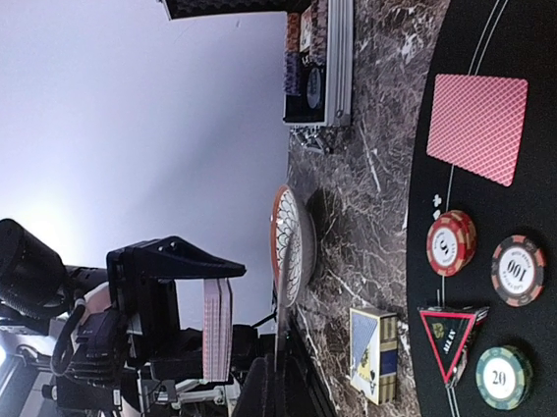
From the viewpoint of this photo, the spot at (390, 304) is 0.303 m away.
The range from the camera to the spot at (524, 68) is 0.144 m.
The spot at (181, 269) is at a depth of 0.233 m.
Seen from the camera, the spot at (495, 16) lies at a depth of 0.156 m.
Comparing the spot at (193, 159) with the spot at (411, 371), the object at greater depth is the spot at (193, 159).
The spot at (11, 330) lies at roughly 0.240 m from the camera.
